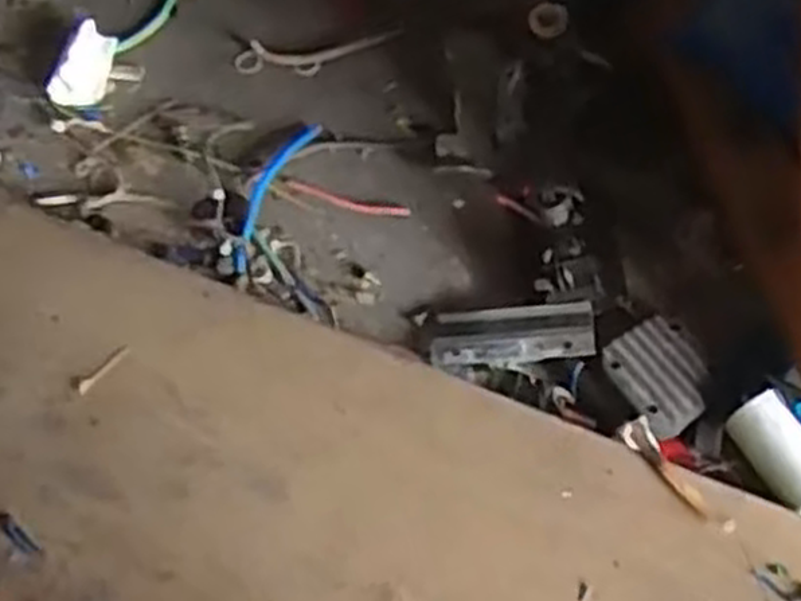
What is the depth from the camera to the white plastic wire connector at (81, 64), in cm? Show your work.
Opposite edges: (94, 20), (52, 103)
True size across the line of sight ≈ 5.8 cm
Apparent size = √((94 - 52)² + (103 - 20)²) = 93 px
Focal length ≈ 1030 px
Distance from the camera = focal length · true size / apparent size = 1030 · 5.8 / 93 = 64.2 cm
